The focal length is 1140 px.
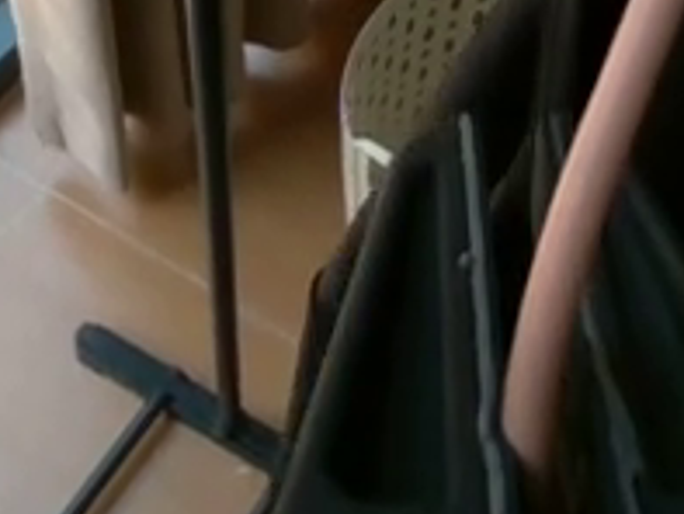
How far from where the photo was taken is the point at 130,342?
1287mm

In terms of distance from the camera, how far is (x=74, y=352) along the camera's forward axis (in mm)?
1276

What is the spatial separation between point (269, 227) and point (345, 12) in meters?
0.353

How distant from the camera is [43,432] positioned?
48.44 inches

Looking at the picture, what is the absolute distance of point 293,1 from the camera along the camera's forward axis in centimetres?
136.3

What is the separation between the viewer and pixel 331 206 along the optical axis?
1.408 metres

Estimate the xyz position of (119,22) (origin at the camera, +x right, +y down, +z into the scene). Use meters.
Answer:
(-0.221, -0.237, 1.141)

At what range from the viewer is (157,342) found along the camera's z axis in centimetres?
128.9

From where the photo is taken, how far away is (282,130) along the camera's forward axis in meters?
1.464

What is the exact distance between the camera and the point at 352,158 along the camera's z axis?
1.080 meters

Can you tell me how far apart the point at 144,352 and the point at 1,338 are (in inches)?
6.26

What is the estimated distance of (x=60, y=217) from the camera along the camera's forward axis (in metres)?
1.362

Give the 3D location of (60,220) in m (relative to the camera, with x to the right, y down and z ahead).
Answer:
(-0.330, -0.045, 1.359)

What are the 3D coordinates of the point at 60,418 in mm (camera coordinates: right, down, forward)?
(-299, 171, 1240)
